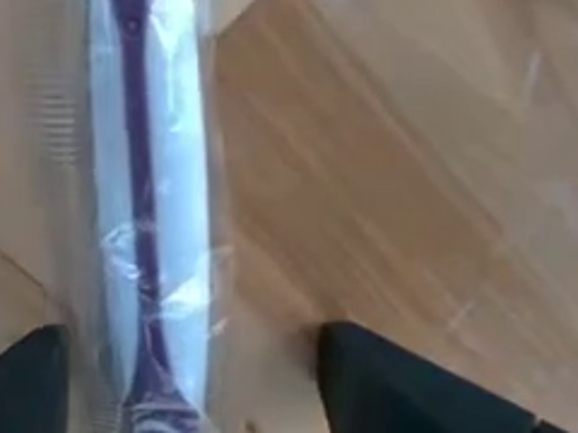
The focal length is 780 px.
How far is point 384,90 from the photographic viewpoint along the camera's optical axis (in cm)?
8.3

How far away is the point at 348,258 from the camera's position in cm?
8.8

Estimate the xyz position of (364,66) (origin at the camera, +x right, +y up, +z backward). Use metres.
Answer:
(0.007, 0.015, -0.082)

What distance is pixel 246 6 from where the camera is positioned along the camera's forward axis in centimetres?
7.9

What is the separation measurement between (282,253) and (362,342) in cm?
1.5

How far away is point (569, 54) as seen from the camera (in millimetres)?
84

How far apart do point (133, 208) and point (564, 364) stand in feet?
0.170

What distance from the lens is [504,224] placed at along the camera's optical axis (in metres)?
0.089

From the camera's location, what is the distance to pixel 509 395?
0.097 meters

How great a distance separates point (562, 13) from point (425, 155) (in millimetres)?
19

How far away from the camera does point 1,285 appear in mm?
85

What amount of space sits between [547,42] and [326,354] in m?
0.042

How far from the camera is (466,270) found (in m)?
0.090

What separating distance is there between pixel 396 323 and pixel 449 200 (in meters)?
0.016

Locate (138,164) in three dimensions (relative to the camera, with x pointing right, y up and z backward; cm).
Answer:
(-1.7, 0.6, -8.4)

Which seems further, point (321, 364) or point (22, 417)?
point (321, 364)

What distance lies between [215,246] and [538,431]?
0.037 meters

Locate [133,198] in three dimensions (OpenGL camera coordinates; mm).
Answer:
(-17, 2, -85)

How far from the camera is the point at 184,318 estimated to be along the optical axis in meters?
0.090
